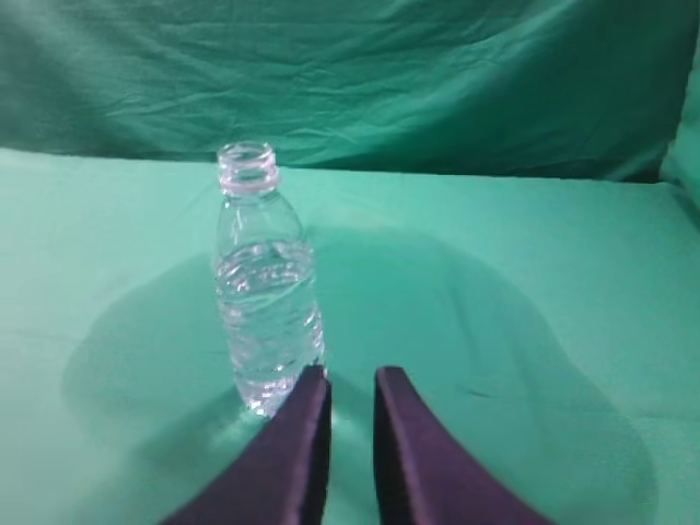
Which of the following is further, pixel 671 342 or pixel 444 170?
pixel 444 170

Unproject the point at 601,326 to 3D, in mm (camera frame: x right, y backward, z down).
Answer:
(188, -407, 62)

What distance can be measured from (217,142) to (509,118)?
1.290 ft

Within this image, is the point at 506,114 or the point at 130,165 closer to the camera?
the point at 506,114

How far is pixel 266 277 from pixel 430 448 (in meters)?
0.212

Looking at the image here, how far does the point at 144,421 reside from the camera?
35.7 centimetres

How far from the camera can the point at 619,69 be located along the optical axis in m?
0.576

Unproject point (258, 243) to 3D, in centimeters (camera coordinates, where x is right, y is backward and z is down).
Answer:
(-4.9, -28.4, 0.0)

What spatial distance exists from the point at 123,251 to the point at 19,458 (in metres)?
0.243

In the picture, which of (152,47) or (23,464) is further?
(152,47)

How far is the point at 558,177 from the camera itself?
26.03 inches

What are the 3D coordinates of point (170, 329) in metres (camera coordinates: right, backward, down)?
(-0.147, -0.435, 0.069)

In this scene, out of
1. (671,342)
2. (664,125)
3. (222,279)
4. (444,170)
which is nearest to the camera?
(222,279)

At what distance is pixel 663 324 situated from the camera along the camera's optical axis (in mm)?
405

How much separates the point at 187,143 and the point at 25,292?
1.108 ft

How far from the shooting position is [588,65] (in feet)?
1.909

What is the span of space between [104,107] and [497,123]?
54.1cm

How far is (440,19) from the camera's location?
603 mm

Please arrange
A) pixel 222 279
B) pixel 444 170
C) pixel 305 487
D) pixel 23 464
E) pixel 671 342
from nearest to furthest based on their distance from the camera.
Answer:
pixel 305 487
pixel 222 279
pixel 23 464
pixel 671 342
pixel 444 170

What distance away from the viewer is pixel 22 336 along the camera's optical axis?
17.24 inches

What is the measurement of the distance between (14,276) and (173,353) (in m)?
0.218

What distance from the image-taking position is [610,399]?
349 mm

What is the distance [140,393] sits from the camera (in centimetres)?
37.9
